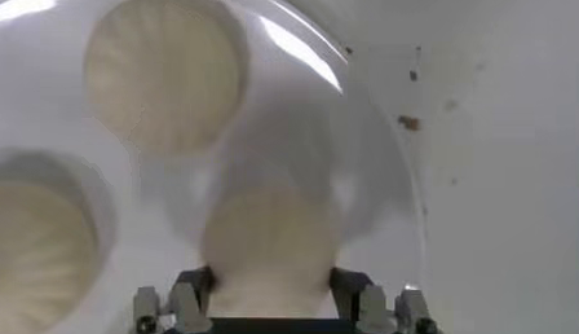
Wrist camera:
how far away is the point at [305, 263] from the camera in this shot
0.232m.

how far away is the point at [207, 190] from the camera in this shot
0.239m.

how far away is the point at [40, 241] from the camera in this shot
0.184m.

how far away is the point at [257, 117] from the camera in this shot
0.242m.

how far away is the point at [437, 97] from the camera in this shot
0.278m.

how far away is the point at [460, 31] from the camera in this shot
0.282m.

